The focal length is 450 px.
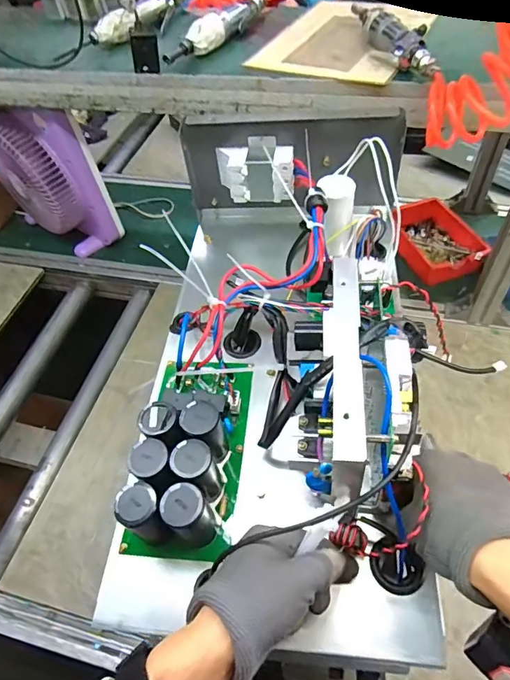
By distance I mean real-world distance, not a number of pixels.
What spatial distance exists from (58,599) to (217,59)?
0.83m

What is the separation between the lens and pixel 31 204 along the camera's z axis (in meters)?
1.00

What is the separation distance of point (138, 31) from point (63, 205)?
0.45 m

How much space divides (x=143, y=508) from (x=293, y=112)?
57.9 centimetres

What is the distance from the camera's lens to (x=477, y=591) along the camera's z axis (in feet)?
0.86

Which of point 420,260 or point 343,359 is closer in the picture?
point 343,359

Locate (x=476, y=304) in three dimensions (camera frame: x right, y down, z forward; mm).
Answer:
(394, -63, 807)

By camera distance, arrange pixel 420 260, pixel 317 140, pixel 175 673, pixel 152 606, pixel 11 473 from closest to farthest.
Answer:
1. pixel 175 673
2. pixel 152 606
3. pixel 317 140
4. pixel 420 260
5. pixel 11 473

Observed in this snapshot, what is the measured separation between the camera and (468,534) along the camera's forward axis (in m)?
0.27

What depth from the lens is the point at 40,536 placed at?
65.8 centimetres

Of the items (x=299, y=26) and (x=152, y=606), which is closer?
(x=152, y=606)

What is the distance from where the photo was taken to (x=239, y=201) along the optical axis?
59.3 centimetres

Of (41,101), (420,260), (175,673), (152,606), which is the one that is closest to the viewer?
(175,673)

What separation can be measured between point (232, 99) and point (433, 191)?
2.008ft

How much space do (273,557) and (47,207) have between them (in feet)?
2.88

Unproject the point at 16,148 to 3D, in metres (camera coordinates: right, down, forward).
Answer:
(-0.449, -0.360, 0.854)

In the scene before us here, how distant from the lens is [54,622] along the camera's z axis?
59.7 cm

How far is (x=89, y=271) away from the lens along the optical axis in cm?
103.1

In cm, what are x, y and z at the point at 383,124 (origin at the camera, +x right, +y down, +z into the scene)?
(15.1, -25.4, 53.4)

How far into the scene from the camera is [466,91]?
53.1 centimetres

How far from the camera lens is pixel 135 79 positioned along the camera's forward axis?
2.249ft

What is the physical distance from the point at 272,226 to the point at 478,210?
60.9cm
